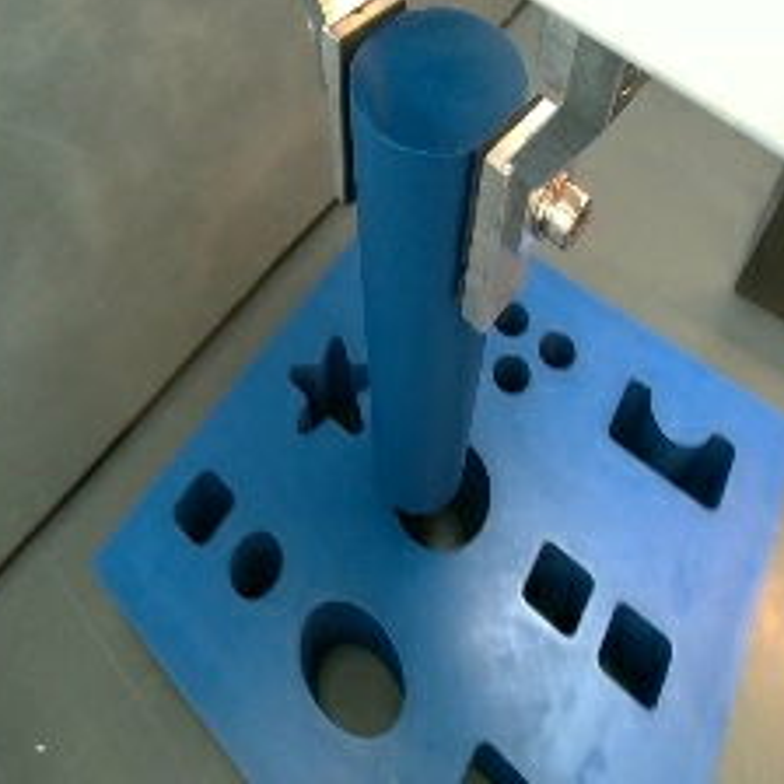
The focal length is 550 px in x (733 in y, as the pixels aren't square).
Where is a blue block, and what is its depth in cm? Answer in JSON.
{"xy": [600, 614], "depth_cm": 21.5}
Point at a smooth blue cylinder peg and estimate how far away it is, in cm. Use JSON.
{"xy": [428, 89], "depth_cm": 12.1}
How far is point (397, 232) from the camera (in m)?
0.128
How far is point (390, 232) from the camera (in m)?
0.129
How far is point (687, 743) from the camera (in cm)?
19.3
